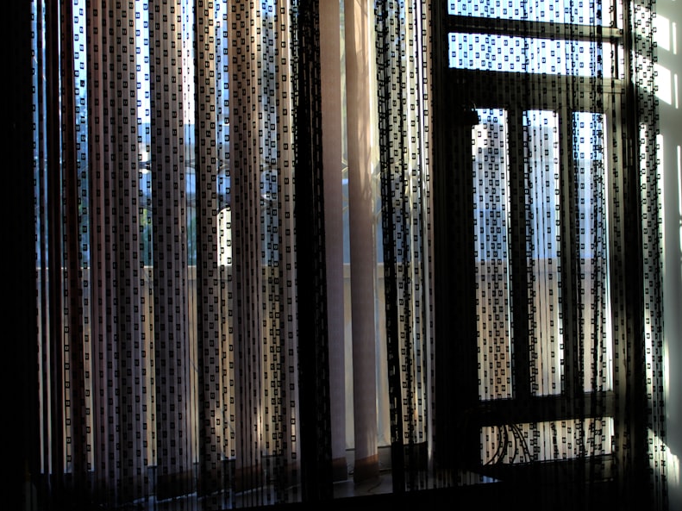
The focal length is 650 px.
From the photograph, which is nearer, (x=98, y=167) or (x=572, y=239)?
(x=98, y=167)

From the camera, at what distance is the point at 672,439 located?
2375mm

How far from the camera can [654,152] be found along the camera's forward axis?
2.37m

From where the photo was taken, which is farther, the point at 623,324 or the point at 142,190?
the point at 623,324

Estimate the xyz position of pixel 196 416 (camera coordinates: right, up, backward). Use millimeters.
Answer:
(-433, -484, -1971)

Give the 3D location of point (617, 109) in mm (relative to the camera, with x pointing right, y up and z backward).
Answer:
(1034, 544, -2365)

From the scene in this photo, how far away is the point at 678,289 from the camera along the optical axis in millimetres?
2368

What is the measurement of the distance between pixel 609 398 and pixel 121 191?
1818 mm

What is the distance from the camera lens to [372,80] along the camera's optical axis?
84.1 inches

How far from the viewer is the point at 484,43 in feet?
7.30

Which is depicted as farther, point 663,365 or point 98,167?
point 663,365

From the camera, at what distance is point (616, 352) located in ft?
7.65

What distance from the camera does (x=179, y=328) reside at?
1968mm

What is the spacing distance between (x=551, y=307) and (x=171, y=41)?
155 centimetres

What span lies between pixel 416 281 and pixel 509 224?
0.41 meters

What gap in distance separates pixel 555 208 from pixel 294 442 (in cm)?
121

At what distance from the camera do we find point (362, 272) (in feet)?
6.93

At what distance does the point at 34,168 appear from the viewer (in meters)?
1.88

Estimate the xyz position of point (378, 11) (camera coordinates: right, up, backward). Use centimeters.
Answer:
(12, 80, -210)

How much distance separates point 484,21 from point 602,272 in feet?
3.27

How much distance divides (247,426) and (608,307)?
4.42ft
